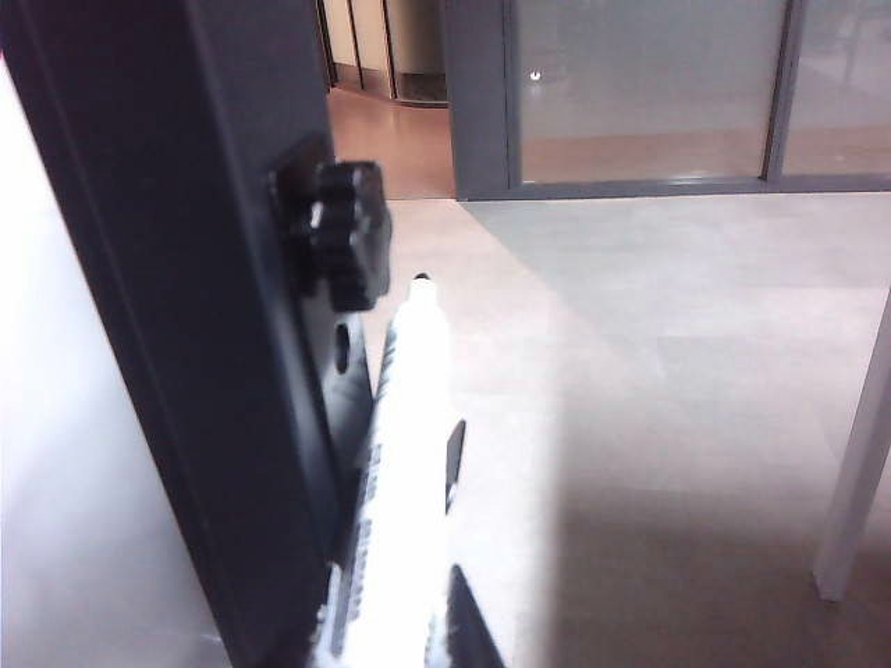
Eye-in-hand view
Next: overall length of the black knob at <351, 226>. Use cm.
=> 2 cm.
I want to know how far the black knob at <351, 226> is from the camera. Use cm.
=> 9 cm.
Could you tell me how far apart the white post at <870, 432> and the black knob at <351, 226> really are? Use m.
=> 1.01 m.
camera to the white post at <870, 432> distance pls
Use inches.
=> 35 in.
